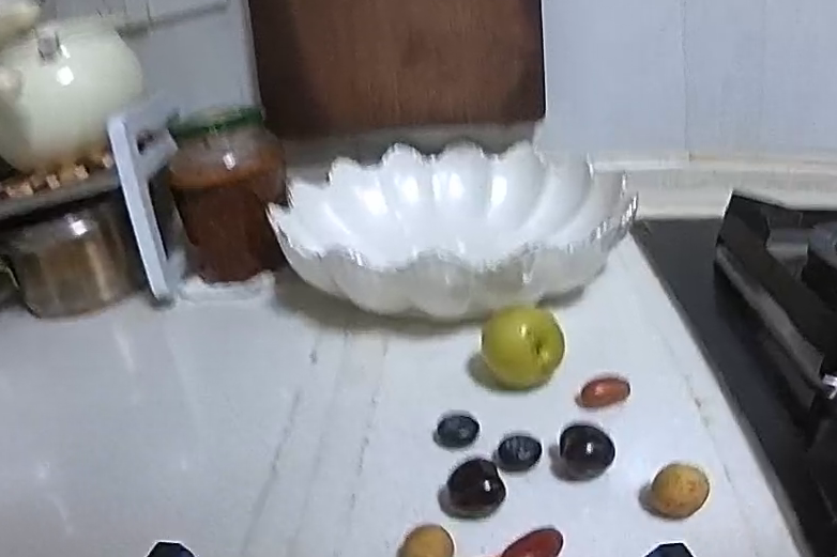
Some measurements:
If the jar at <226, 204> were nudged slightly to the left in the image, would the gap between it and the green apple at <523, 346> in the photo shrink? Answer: no
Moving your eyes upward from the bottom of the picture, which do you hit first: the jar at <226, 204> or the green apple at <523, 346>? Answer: the green apple
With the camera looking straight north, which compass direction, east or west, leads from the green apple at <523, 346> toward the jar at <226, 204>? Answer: west
